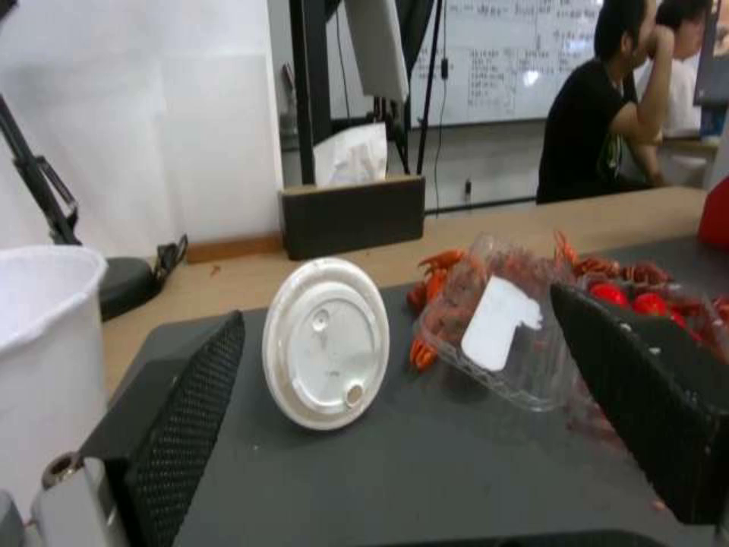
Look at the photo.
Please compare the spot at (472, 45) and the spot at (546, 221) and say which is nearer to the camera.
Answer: The spot at (546, 221)
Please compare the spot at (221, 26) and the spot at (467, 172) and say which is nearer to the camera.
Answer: The spot at (221, 26)
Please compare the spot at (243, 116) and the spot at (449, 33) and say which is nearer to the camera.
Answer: The spot at (243, 116)
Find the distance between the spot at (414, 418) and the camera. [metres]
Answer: 0.270 m
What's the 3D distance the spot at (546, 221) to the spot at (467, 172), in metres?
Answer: 2.365 m
